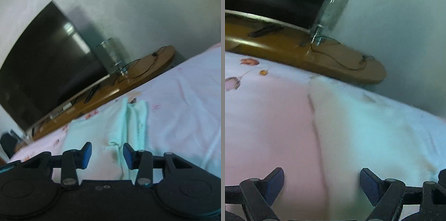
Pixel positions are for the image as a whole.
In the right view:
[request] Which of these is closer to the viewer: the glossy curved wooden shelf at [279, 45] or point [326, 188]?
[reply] It's point [326, 188].
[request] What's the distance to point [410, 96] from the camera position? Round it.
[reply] Roughly 53 in from the viewpoint.
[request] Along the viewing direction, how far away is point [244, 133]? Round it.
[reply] About 7 in.
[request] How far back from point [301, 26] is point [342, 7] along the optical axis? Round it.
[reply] 4 in farther.
